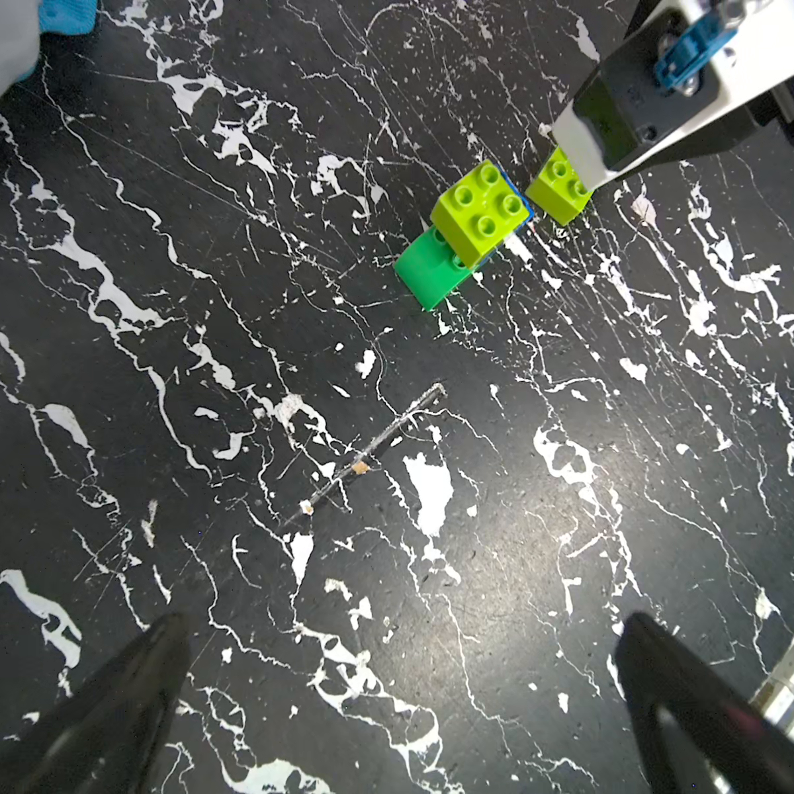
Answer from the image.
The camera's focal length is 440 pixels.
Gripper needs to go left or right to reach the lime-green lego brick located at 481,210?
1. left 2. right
2
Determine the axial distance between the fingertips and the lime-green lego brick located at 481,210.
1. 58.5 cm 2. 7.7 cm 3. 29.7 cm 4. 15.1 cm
4
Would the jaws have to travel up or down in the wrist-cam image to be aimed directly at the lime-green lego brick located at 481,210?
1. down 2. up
2
